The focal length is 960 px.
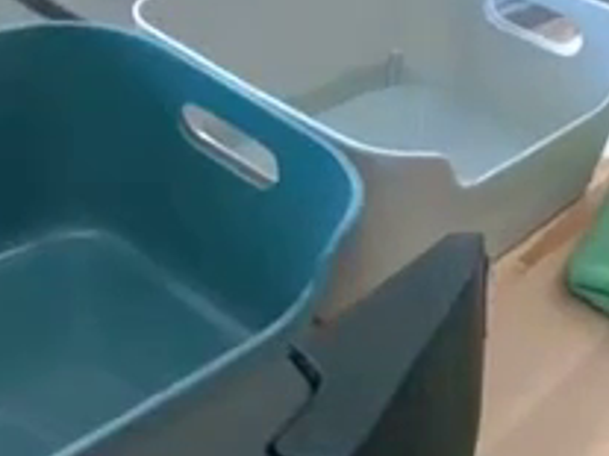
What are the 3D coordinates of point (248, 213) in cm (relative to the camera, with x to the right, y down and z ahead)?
(-1.6, -0.5, 32.9)

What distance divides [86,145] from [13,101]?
0.096 feet

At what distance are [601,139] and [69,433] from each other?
24.0 cm

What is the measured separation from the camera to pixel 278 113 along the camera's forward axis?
0.309m

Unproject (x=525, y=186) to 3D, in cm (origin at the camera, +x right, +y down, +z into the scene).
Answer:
(8.6, -1.6, 36.8)

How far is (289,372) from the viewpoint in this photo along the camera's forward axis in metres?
0.077

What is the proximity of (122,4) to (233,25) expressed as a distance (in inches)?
92.64

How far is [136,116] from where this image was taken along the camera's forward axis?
13.81 inches

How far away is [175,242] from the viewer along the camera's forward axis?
0.359 meters

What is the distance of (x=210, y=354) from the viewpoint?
13.12 inches

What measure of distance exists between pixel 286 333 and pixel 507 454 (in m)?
0.093

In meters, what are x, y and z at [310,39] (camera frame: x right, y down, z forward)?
(0.004, -0.086, 0.442)

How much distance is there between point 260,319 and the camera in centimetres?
33.6

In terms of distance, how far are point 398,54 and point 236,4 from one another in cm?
12.0

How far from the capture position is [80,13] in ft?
8.451

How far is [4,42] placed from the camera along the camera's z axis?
0.334 metres

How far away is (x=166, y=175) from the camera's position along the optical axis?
0.352m
